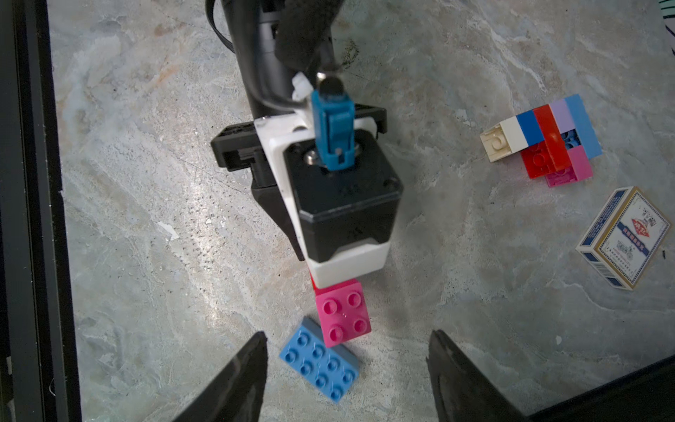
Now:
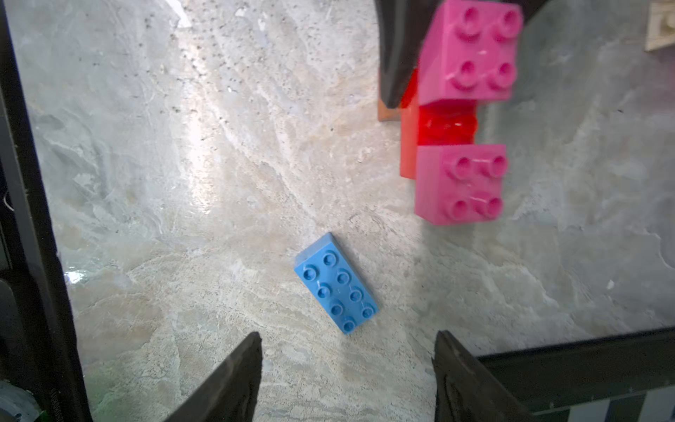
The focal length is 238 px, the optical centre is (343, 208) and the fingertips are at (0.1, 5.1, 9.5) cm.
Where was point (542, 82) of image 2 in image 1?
[423, 202]
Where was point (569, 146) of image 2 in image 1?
[464, 237]
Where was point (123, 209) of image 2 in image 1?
[132, 374]
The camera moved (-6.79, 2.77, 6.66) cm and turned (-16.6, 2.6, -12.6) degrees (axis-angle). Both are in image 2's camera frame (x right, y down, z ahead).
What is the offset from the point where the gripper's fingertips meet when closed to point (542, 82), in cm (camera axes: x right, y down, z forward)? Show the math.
Match in image 1: (423, 202)
Lens distortion: small
With the camera's turn undone = (423, 202) rotated by (16.6, -2.6, 12.6) degrees = (421, 149)
Parallax in x = 421 - 542 = -121 px
Pixels from centre = 421 - 343 = 78 px
Depth = (focal length * move right - pixels from centre * move ahead) / parallax = (238 * (-6.79) - 78 * 6.66) / (-121) = (-1616.02 - 519.48) / (-121) = -2135.5 / (-121) = 17.6 cm
Right of the camera ~ 14.7 cm
Down from the camera ~ -8.7 cm
From the fingertips = (right, down, depth) - fingertips = (14.7, -8.7, 17.6) - (0.1, 5.1, 9.5) = (14.6, -13.8, 8.1) cm
Is that point where the fingertips would close? no
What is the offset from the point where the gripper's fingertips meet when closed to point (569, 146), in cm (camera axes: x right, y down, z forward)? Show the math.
Match in image 1: (464, 237)
Lens distortion: small
With the camera's turn undone = (464, 237) rotated by (16.6, -2.6, 12.6) degrees = (448, 192)
Parallax in x = 448 - 569 = -121 px
Pixels from centre = 448 - 343 = 105 px
Depth = (focal length * move right - pixels from centre * move ahead) / parallax = (238 * (-6.79) - 105 * 6.66) / (-121) = (-1616.02 - 699.3) / (-121) = -2315.32 / (-121) = 19.1 cm
Right of the camera ~ 18.2 cm
Down from the camera ~ -4.6 cm
From the fingertips = (right, down, depth) - fingertips = (18.2, -4.6, 19.1) - (0.1, 5.1, 9.5) = (18.1, -9.7, 9.6) cm
Is that point where the fingertips would close? no
